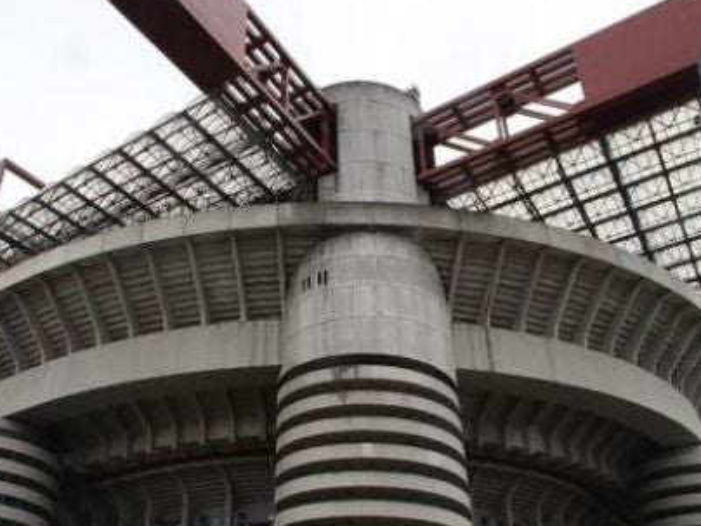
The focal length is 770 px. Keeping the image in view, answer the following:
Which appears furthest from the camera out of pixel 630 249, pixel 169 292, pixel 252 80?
pixel 630 249

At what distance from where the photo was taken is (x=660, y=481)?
39.0 m

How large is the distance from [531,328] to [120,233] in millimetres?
18325

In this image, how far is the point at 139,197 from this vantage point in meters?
35.6

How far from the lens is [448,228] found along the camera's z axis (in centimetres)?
3134

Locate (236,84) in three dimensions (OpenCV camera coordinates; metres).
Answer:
(-4.14, -6.40, 28.32)

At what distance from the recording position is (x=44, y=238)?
38.3 metres

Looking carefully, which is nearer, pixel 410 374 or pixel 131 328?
pixel 410 374

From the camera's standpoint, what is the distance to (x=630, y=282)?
34731mm

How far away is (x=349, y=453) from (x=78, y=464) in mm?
18264

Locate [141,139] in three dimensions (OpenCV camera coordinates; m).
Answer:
(-8.67, -5.04, 32.03)

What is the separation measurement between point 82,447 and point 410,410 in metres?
19.8

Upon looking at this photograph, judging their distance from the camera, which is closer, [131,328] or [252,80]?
[252,80]

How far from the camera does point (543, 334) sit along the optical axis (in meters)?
34.0

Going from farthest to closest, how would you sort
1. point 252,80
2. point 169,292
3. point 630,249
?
point 630,249 → point 169,292 → point 252,80

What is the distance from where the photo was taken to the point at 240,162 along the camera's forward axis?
33569 millimetres

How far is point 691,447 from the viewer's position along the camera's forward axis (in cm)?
3953

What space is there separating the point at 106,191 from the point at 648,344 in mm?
26447

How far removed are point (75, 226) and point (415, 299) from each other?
17882mm

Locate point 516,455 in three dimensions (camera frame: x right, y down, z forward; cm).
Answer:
(749, 878, 3482)

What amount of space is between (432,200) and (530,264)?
5.17 metres

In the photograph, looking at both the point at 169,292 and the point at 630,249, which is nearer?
the point at 169,292

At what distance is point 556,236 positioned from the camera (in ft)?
108
